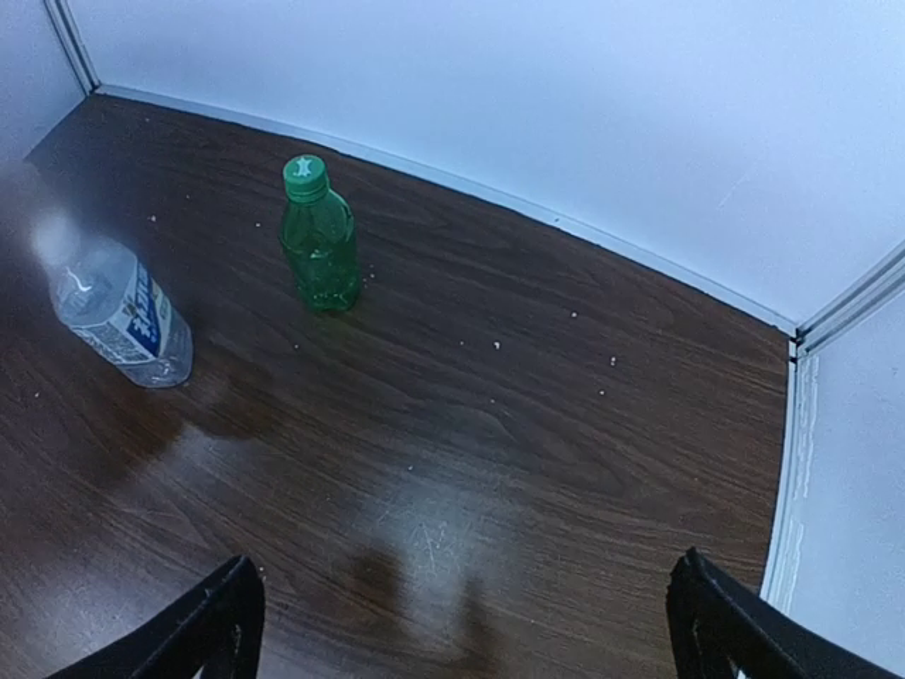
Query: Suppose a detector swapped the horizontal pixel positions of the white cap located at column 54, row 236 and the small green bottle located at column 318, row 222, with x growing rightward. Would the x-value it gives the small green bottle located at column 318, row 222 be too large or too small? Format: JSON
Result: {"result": "too small"}
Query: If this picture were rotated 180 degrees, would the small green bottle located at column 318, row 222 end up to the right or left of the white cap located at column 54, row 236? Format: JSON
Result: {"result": "left"}
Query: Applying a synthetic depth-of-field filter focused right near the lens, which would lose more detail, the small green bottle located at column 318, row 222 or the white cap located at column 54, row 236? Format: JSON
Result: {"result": "the small green bottle"}
